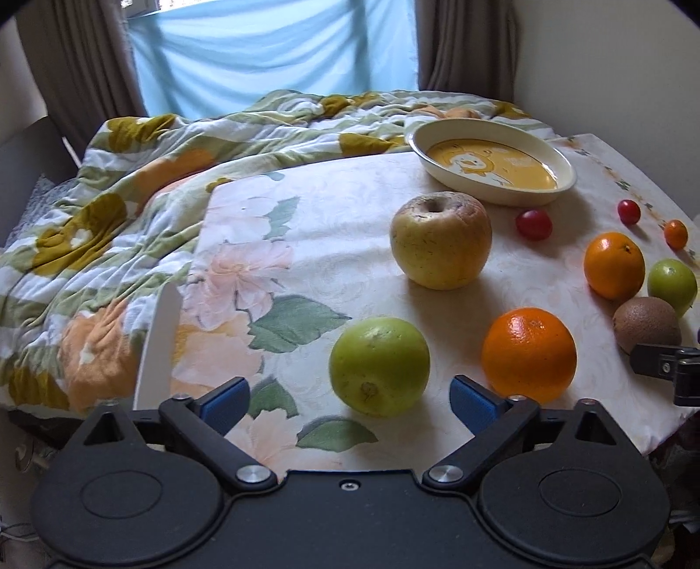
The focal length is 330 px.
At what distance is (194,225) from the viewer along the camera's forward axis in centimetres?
61.0

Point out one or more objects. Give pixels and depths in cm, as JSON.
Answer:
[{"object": "yellow apple", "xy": [439, 241], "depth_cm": 18.4}, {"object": "small green apple", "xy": [379, 365], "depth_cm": 14.6}, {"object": "rumpled quilt", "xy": [131, 228], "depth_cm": 67.1}, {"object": "orange", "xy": [528, 352], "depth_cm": 14.6}]

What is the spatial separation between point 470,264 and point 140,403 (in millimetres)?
209

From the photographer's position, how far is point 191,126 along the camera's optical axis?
2.392 feet

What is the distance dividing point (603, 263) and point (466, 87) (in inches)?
56.85

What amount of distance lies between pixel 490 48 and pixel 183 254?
4.898 ft

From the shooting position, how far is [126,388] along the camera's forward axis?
450 mm

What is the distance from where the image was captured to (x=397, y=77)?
127.8 cm

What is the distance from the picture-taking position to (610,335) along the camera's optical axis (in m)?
0.185

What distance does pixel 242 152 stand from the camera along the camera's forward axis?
777mm

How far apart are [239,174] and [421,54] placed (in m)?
1.088

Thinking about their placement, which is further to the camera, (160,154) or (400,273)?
(160,154)

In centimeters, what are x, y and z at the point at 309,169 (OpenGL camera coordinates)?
(-4.8, 16.0, -35.7)

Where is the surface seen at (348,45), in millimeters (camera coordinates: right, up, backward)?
(-7, 1164, -1119)

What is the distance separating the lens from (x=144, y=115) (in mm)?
1021

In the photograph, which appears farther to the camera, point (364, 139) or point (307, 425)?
point (364, 139)

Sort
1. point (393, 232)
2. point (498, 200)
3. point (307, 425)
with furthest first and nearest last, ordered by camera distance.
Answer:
point (498, 200)
point (393, 232)
point (307, 425)

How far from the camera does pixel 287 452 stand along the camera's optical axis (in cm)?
16.2
